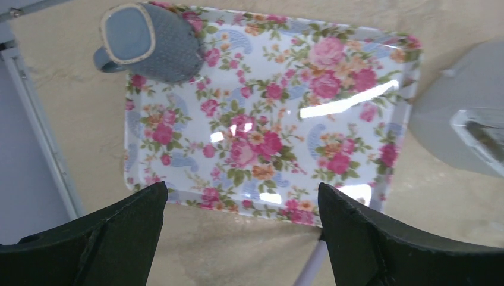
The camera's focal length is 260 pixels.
teleop check: sideways distance from claw to the floral tray at [267, 131]? (Unit: mm) Roughly is fine. Digits only. Use signs: + is right.
21
What forward advance puts the fingertips level with the floral tray at [267, 131]? (Unit: mm) Roughly is fine. Digits only.
119
